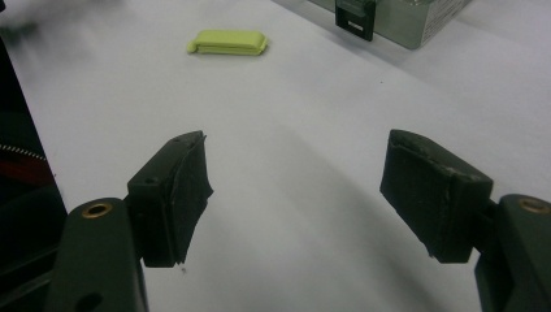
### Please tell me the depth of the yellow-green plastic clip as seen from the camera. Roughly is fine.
Roughly 19 cm

